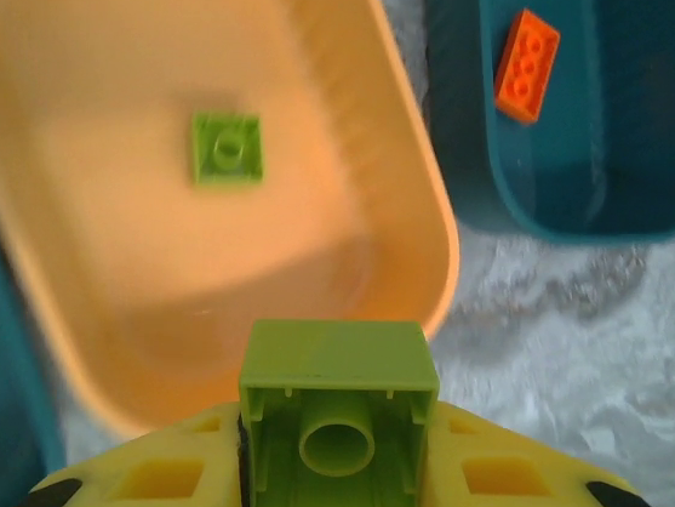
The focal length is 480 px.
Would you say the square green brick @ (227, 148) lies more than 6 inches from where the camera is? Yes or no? Yes
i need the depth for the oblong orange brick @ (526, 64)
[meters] 0.303 meters
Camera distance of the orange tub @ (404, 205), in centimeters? 22.9 centimeters
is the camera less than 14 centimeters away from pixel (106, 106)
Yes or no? No
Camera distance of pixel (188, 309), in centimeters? 22.5 centimeters
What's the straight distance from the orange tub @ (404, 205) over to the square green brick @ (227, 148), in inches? 3.5 inches
